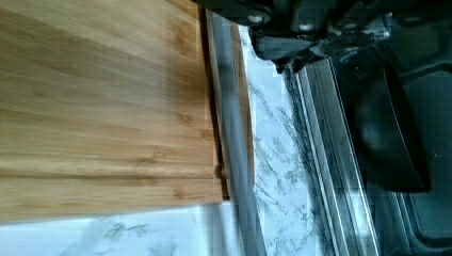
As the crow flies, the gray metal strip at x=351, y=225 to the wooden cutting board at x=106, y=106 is 28.4 centimeters.
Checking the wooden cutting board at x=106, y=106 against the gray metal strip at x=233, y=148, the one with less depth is the wooden cutting board.
